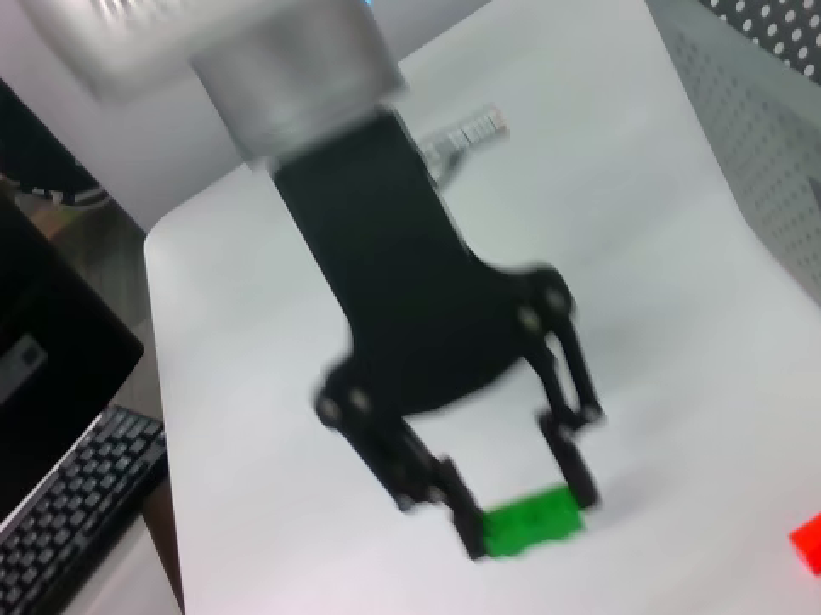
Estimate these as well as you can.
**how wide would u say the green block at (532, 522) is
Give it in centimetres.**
1.7 cm.

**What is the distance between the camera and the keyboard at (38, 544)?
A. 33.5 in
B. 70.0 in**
A.

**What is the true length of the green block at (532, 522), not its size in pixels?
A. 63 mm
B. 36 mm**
B.

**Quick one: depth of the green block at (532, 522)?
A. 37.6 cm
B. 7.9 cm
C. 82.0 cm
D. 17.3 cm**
A.

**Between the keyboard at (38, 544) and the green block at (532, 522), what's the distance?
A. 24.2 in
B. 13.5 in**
A.

